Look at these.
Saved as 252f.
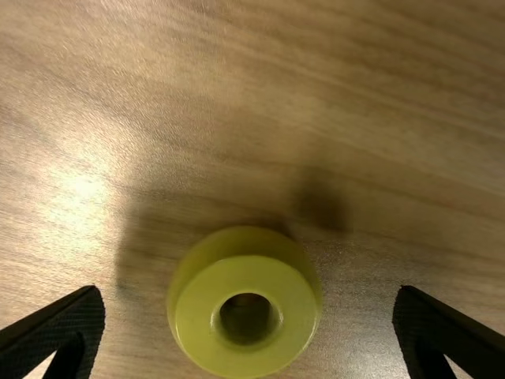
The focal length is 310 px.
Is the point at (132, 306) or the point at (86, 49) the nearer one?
point at (86, 49)
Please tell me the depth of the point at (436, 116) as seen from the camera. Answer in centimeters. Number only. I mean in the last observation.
9.9
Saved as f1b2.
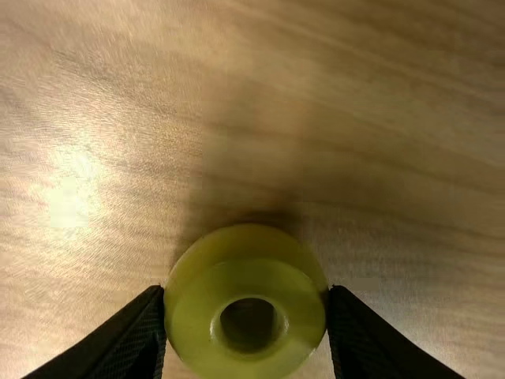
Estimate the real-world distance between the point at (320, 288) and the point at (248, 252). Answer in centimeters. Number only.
2.3
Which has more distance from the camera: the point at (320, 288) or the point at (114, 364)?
point at (320, 288)
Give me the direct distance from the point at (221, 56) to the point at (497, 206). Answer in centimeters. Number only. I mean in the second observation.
10.5
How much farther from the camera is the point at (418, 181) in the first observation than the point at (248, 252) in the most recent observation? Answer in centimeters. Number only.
2.6
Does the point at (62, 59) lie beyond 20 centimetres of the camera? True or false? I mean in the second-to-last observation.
False
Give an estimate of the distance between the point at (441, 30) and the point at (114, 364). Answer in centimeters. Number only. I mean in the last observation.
11.9
